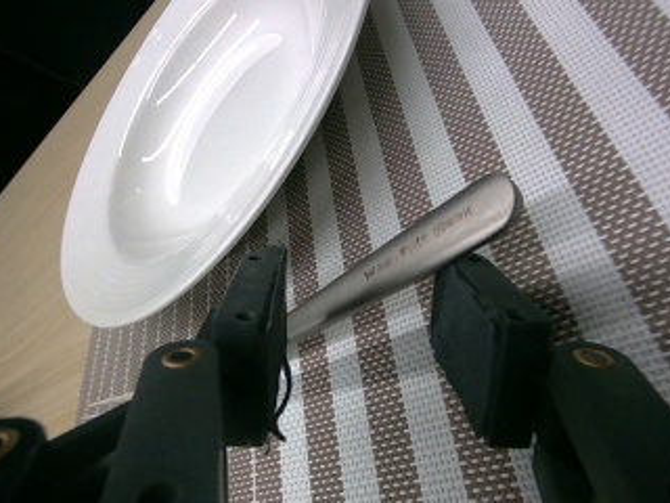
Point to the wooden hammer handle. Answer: I can't spot any wooden hammer handle.
